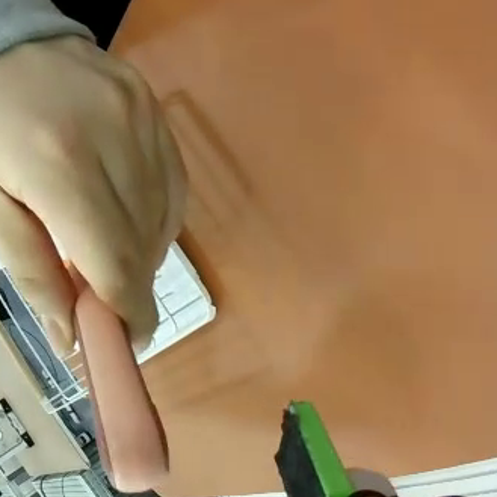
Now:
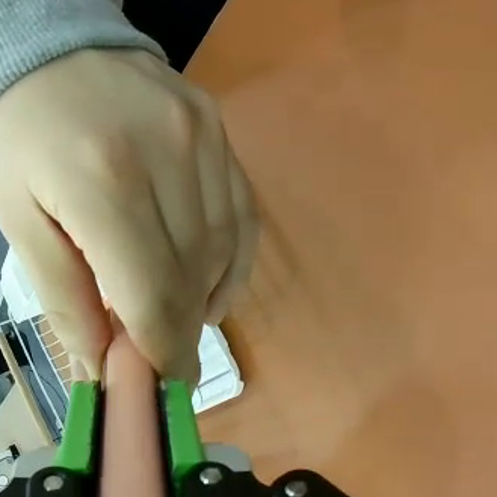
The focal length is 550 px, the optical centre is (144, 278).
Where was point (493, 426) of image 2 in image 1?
[456, 329]
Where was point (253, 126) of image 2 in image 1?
[196, 57]
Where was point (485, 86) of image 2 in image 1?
[417, 2]
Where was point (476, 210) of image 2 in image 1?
[418, 121]
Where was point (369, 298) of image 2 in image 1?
[324, 213]
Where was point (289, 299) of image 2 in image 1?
[248, 222]
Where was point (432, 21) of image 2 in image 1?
out of view
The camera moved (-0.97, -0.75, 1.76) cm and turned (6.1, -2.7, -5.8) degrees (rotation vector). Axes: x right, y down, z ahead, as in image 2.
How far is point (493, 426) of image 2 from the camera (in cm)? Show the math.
Same point in image 1: (456, 329)
Lens distortion: too large to triangulate
Depth by eye ≈ 37.8 cm
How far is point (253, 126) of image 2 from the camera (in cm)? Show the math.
Same point in image 1: (196, 57)
Lens distortion: too large to triangulate
Depth by eye ≈ 51.6 cm
